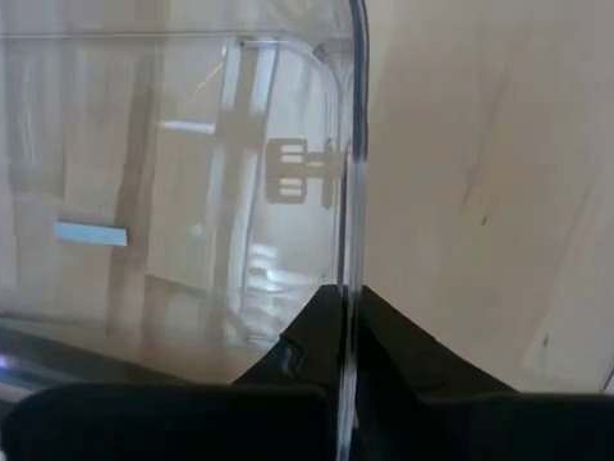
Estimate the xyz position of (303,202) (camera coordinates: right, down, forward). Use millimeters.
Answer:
(-2, -13, 191)

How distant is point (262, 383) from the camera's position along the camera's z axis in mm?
59

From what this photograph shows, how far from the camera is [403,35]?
16.7cm

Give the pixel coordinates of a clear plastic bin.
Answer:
(109, 192)

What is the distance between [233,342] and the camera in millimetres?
217

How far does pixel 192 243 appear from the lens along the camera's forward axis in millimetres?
204

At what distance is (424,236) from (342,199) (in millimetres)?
40

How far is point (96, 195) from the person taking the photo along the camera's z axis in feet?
0.666

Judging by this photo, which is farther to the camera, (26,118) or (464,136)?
(26,118)

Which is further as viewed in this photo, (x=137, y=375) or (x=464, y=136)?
(x=137, y=375)

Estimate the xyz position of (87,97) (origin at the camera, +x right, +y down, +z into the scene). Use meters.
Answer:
(-0.103, -0.062, 0.190)

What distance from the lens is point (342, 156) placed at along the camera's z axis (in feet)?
0.603

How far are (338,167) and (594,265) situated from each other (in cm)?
11.8

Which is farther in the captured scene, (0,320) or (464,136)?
(0,320)

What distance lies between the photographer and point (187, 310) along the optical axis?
21.5cm

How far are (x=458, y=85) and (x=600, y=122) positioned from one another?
0.187ft

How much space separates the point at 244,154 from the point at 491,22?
113 millimetres

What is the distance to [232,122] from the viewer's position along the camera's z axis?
18.5cm
